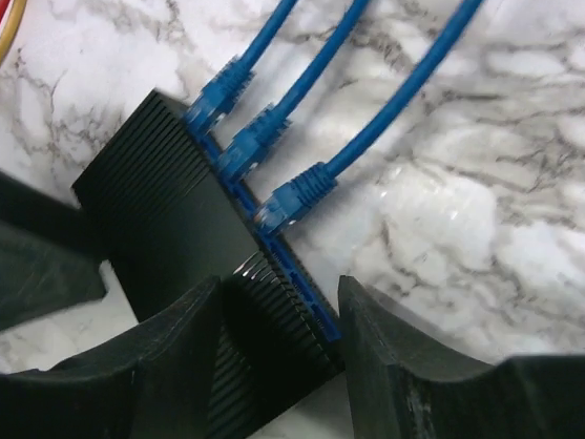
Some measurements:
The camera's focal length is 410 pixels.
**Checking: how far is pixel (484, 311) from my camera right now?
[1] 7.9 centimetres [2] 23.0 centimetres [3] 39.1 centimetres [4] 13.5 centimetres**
[4] 13.5 centimetres

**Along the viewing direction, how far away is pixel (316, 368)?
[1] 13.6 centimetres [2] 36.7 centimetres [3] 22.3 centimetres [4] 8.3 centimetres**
[1] 13.6 centimetres

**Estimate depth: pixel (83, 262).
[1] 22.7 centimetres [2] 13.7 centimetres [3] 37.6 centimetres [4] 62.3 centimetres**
[2] 13.7 centimetres

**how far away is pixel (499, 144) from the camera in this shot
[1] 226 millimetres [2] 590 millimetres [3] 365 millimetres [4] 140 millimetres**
[4] 140 millimetres

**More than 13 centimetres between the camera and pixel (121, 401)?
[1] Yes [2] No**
[2] No

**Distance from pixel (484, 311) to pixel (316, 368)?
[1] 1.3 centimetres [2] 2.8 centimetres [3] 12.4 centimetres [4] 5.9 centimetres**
[4] 5.9 centimetres

